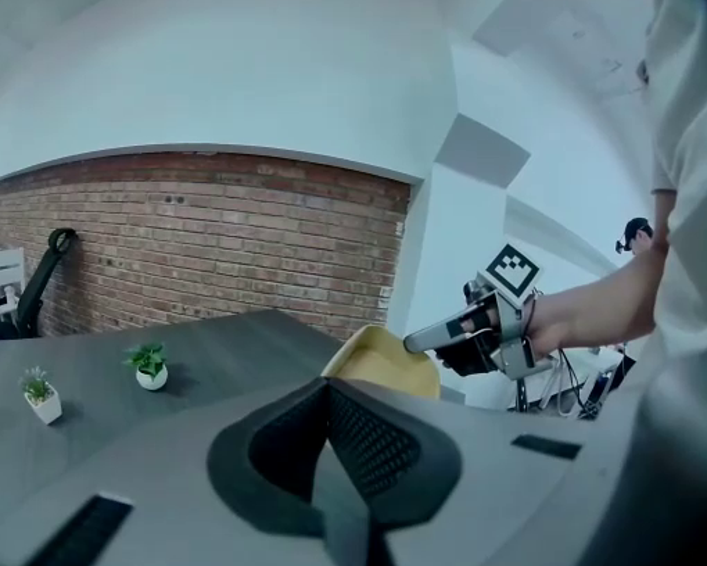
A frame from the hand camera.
depth of the held tray
Use a full sentence. From the lens, the held tray is about 282 millimeters away.
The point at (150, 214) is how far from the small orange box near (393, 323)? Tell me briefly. I don't see a small orange box.
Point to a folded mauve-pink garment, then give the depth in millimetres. I can't see the folded mauve-pink garment here.
